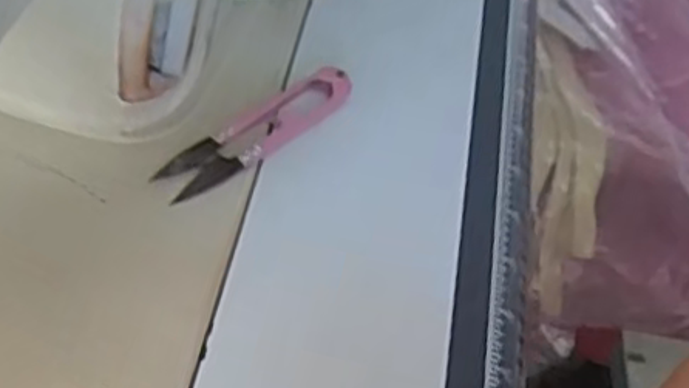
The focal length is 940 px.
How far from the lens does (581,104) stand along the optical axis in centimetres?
73.6

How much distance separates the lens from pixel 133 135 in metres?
0.376

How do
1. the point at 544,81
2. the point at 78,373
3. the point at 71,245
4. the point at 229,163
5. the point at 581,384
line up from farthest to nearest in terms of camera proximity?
1. the point at 581,384
2. the point at 544,81
3. the point at 229,163
4. the point at 71,245
5. the point at 78,373

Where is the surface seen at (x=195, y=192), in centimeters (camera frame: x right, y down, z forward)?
(-5.9, -0.1, 36.6)

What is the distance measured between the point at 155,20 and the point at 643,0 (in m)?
0.589

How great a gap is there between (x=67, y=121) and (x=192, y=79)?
0.180 ft

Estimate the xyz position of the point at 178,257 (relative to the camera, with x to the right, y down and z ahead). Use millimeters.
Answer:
(-62, 24, 348)

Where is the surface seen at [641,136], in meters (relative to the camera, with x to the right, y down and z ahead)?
(0.213, -0.042, 0.733)

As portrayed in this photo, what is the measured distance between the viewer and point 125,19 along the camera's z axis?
0.327 m

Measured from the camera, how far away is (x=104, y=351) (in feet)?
1.033

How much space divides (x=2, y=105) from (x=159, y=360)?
0.135 m

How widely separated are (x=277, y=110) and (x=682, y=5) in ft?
1.743

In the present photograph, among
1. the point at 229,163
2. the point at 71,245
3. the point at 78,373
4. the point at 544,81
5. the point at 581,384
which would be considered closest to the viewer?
the point at 78,373

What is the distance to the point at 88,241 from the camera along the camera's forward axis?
0.343 meters

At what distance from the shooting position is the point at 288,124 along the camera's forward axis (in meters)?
0.400

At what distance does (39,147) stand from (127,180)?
40mm

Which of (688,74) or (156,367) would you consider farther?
(688,74)

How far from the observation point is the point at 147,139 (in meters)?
0.376

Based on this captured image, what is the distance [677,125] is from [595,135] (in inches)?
2.50

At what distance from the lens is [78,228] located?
345 millimetres

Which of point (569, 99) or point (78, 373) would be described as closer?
point (78, 373)

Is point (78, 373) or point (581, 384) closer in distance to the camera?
point (78, 373)

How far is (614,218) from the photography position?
68.4 centimetres
